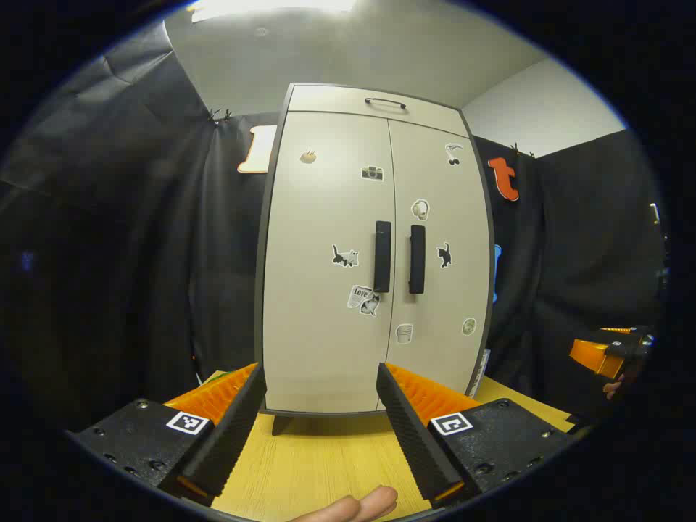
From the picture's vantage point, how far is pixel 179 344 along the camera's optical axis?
0.645 m

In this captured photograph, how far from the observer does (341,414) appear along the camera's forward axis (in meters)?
0.402

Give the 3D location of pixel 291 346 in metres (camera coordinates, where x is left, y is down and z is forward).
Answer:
(0.103, 0.182, 0.399)

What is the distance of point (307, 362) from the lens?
0.401 metres

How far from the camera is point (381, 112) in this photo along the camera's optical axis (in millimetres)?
462

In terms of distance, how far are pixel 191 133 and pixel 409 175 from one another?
81.8 centimetres

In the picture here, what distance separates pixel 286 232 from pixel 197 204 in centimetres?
62.4

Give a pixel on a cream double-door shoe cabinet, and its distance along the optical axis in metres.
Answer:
(367, 254), 0.426 metres

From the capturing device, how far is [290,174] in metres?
0.417

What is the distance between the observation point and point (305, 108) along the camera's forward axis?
0.435 metres

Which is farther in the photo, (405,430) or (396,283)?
(396,283)

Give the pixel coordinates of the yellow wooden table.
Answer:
(323, 464)

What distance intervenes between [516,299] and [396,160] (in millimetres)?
773

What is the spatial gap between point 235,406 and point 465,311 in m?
0.479

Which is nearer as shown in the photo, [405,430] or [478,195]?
[405,430]

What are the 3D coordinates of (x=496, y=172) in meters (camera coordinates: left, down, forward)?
(-0.621, -0.404, 0.743)

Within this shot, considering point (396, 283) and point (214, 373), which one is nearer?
point (396, 283)

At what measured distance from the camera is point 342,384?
0.407 m

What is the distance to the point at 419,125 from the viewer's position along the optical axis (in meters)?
0.471
